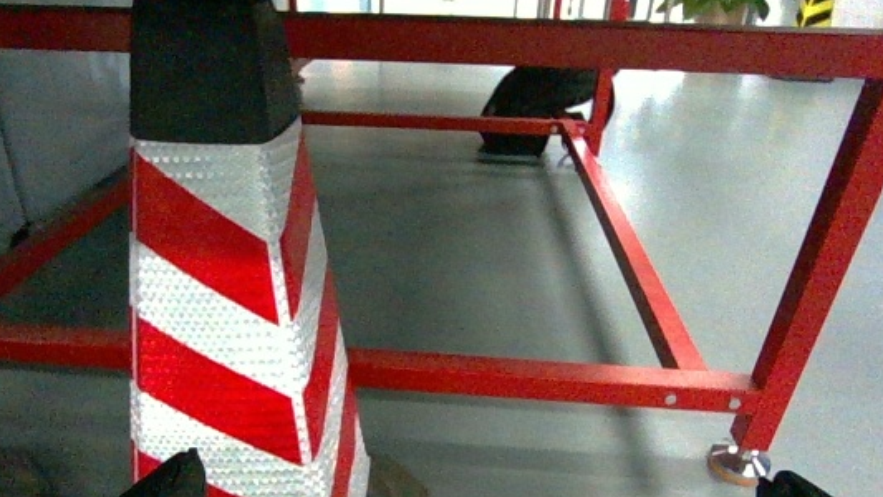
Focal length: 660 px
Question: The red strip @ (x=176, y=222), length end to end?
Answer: 12.1 centimetres

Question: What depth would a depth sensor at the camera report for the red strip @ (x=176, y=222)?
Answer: 48.1 centimetres

